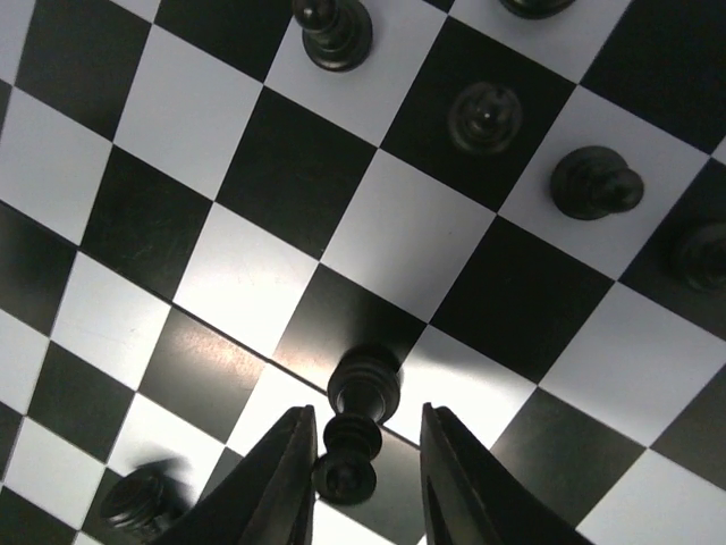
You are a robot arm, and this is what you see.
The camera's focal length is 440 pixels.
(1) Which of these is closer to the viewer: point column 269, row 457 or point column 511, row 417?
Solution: point column 269, row 457
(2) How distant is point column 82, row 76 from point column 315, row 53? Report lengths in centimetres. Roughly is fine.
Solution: 6 centimeters
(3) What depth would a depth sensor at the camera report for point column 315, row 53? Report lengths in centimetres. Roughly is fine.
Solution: 10 centimeters
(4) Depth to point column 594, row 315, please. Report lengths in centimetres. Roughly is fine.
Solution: 10 centimeters
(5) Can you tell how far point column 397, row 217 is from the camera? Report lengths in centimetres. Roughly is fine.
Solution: 11 centimeters
